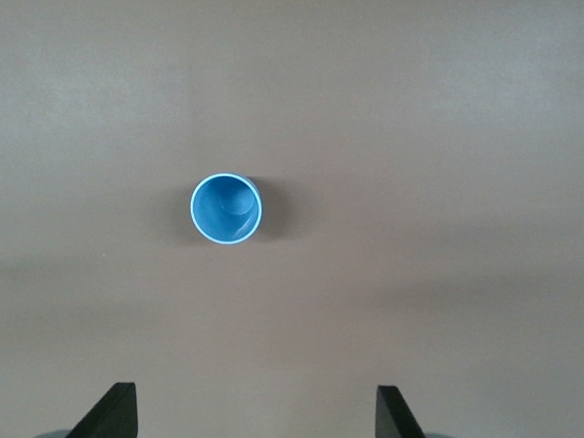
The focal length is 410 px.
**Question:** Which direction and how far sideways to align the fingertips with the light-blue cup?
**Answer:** Left: 6.7 cm.

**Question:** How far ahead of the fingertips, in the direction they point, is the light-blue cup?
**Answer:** About 40.3 cm.

